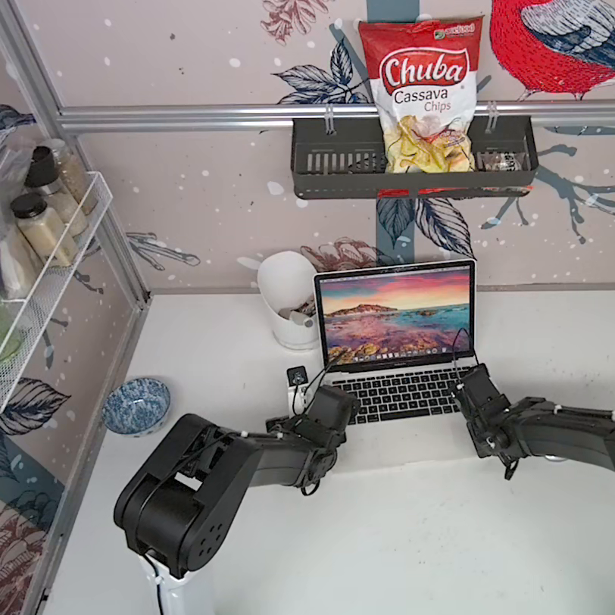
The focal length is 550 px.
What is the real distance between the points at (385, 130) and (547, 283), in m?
0.584
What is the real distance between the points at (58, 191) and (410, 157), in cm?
54.0
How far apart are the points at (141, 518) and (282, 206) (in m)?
0.766
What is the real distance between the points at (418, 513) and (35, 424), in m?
0.657
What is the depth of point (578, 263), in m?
1.253
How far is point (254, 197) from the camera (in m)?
1.114
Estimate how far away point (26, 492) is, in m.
0.893
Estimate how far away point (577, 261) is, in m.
1.251
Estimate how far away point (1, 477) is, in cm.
83.9
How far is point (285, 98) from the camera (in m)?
0.964
